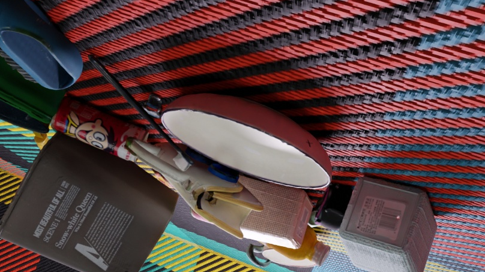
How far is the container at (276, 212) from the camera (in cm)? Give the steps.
Edge pixels: (239, 182), (309, 199)
Actual span parallel to the image plane ≈ 10.9 cm
Span in pixels = √((309 − 239)² + (199 − 182)²) = 72 px
Focal length ≈ 550 px
Distance = focal length × actual span / span in pixels = 550 × 10.9 / 72 = 83.3 cm
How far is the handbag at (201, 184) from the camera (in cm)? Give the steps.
Edge pixels: (127, 139), (260, 211)
Actual span parallel to the image plane ≈ 20.3 cm
Span in pixels = √((260 − 127)² + (211 − 139)²) = 151 px
Distance = focal length × actual span / span in pixels = 550 × 20.3 / 151 = 73.9 cm
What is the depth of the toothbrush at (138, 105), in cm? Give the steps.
Edge pixels: (88, 55), (191, 164)
Actual span parallel to the image plane ≈ 17.3 cm
Span in pixels = √((191 − 88)² + (164 − 55)²) = 150 px
Distance = focal length × actual span / span in pixels = 550 × 17.3 / 150 = 63.4 cm
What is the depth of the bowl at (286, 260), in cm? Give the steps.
Edge pixels: (261, 251), (313, 266)
Actual span parallel to the image plane ≈ 11.0 cm
Span in pixels = √((313 − 261)² + (266 − 251)²) = 54 px
Distance = focal length × actual span / span in pixels = 550 × 11.0 / 54 = 112.0 cm
